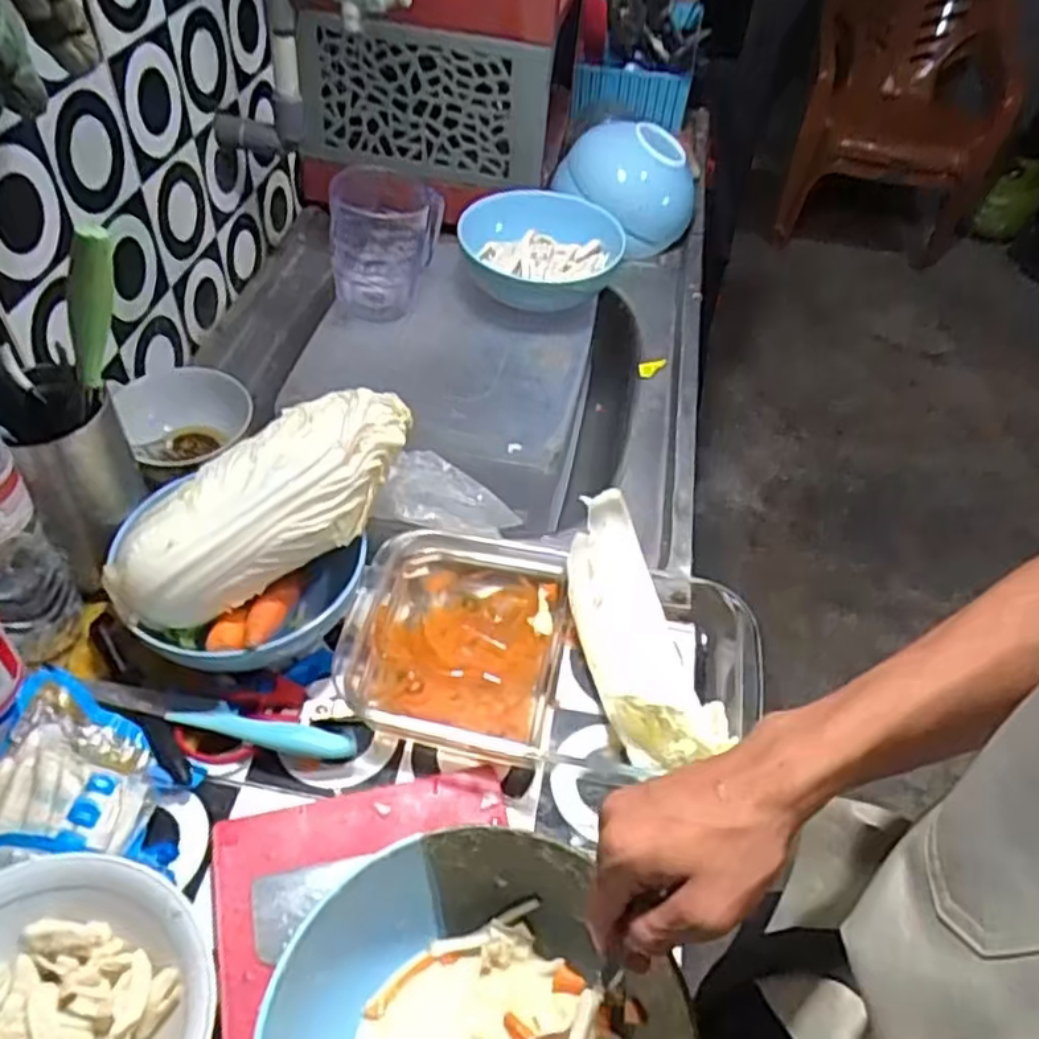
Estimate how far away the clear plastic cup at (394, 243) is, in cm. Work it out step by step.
Opposite edges: (386, 169), (386, 321)
Real size across the view ≈ 14.5 cm
Size in the image = 321 - 169 = 152 px
Focal length ≈ 830 px
Depth = focal length × real size / size in the image = 830 × 14.5 / 152 = 79.2 cm
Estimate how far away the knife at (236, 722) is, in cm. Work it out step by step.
Opposite edges: (84, 682), (355, 755)
Real size across the view ≈ 18.7 cm
Size in the image = √((355 - 84)² + (755 - 682)²) = 281 px
Depth = focal length × real size / size in the image = 830 × 18.7 / 281 = 55.2 cm
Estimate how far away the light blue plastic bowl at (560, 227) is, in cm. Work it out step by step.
Opposite edges: (459, 248), (626, 248)
Real size across the view ≈ 17.4 cm
Size in the image = 626 - 459 = 167 px
Depth = focal length × real size / size in the image = 830 × 17.4 / 167 = 86.5 cm
